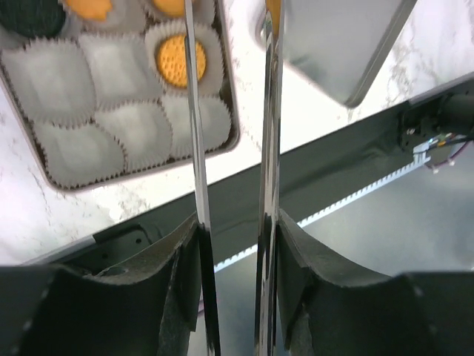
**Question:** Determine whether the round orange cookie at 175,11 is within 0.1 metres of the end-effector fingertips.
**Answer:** no

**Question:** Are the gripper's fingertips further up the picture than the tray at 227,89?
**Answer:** no

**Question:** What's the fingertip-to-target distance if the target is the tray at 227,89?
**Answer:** 0.180 metres

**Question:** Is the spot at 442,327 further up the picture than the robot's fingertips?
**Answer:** no

